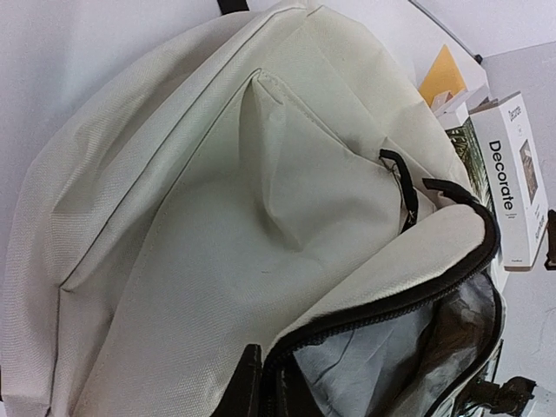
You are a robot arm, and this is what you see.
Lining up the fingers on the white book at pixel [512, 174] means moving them 292 mm right and 1 mm up.
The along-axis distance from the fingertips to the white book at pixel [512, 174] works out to 201 mm.
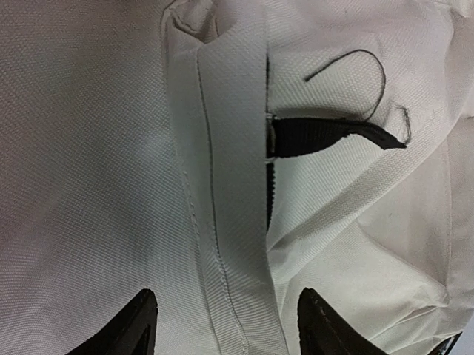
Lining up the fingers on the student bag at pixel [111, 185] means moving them 50 mm left and 41 mm up.
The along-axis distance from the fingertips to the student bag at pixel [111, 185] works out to 22 mm.
